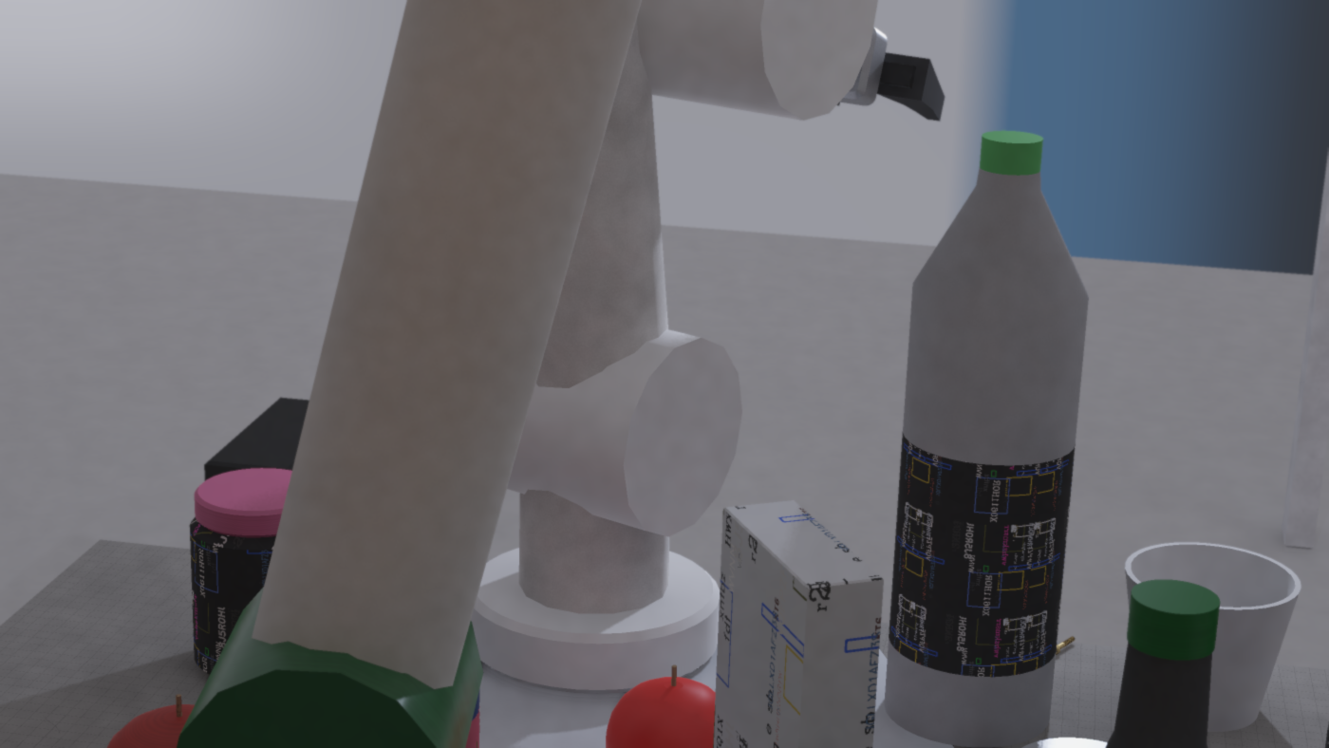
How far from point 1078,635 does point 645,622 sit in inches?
89.15

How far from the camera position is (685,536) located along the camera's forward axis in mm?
3704

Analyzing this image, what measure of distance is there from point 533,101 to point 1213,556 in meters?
0.62

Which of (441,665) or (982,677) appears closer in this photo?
(441,665)

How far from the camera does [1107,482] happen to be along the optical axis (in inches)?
157.95

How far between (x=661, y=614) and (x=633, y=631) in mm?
28

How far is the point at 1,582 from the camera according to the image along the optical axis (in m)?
3.44

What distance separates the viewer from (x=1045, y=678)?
1176 millimetres

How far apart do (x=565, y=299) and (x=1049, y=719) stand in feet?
1.11

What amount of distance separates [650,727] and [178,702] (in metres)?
0.22

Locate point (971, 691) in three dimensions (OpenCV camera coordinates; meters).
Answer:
(0.157, 0.162, 1.158)

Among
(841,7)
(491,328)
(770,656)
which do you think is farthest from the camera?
(841,7)

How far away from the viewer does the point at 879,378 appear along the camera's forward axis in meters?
4.55

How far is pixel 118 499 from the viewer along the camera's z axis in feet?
12.40

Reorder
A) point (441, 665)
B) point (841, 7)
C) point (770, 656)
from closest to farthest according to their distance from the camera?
point (441, 665) → point (770, 656) → point (841, 7)

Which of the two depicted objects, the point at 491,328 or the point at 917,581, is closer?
the point at 491,328

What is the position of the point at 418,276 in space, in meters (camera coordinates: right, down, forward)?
(-0.084, -0.033, 0.776)

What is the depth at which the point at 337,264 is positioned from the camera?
5240 millimetres

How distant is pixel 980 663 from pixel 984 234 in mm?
220

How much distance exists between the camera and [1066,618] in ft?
11.28

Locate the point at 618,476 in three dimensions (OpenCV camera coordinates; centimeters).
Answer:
(-2.4, 5.3, 116.8)

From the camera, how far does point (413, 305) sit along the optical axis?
779 mm

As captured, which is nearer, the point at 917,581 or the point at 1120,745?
the point at 1120,745
